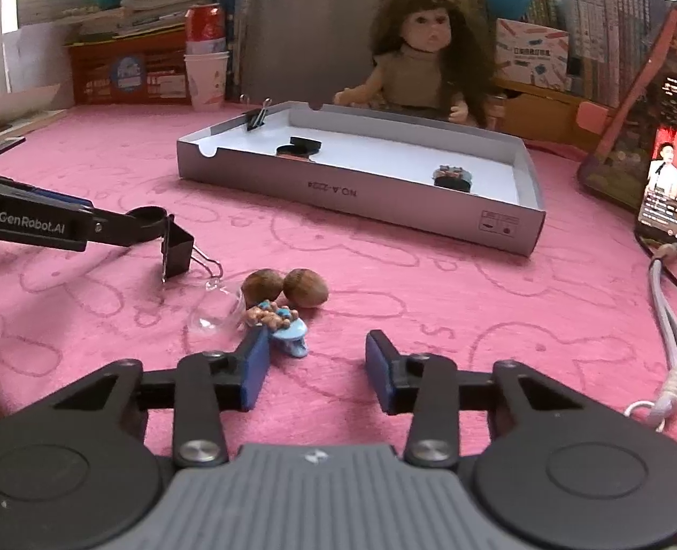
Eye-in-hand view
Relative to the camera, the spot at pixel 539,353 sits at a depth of 0.18m.
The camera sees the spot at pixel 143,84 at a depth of 0.66m.
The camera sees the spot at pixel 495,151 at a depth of 0.43m.
